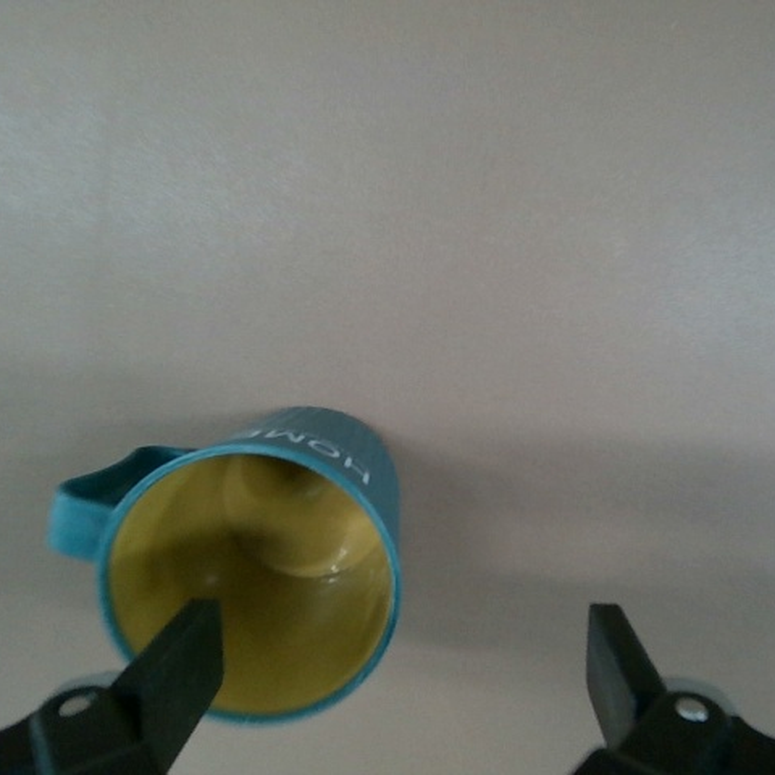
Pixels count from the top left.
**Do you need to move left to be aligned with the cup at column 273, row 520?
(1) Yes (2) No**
1

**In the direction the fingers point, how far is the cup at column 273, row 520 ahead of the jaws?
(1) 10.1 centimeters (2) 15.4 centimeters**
1

